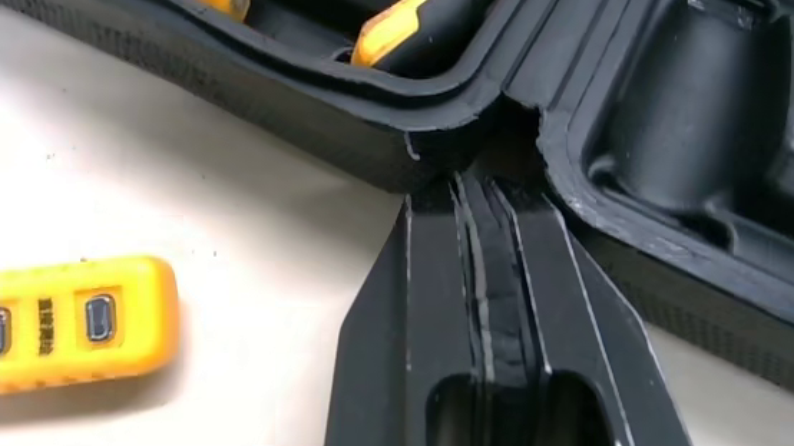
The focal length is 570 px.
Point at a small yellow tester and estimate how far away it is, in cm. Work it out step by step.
Position in the image: (72, 320)
Endpoints: (79, 262), (93, 380)
Span in the image = √((93 − 79)² + (380 − 262)²) = 119 px
True span ≈ 1.8 cm
Distance = focal length × true span ÷ span in the image = 570 × 1.8 ÷ 119 = 8.6 cm
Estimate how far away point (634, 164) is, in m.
0.103
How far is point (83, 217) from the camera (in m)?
0.105
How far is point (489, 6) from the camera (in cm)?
10.3
